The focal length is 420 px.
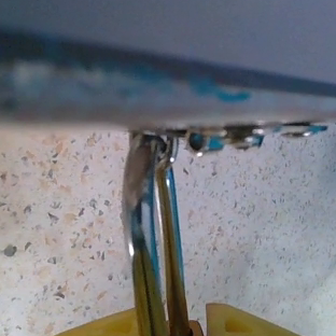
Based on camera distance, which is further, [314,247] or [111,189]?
[314,247]

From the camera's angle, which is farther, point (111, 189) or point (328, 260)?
point (328, 260)

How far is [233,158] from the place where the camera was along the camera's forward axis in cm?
19.7

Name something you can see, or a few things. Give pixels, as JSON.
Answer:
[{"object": "thin silver shackle", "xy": [169, 226]}]

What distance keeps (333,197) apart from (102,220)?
8.84 inches

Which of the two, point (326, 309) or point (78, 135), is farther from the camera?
point (326, 309)

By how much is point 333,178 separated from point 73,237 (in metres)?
0.23

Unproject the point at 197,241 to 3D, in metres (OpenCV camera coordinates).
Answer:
(0.013, 0.033, 0.185)

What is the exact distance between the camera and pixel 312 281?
0.30 m

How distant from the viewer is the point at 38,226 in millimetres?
122

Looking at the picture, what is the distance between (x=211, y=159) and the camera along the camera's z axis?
18.4 centimetres

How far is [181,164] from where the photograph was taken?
168mm

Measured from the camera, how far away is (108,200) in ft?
0.46

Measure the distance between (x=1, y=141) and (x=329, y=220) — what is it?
0.27 meters

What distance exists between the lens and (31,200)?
11.9 cm

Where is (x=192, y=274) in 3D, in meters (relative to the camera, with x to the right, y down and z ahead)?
(0.011, 0.047, 0.185)

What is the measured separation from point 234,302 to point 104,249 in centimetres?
10.2

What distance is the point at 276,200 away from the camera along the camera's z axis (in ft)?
0.78
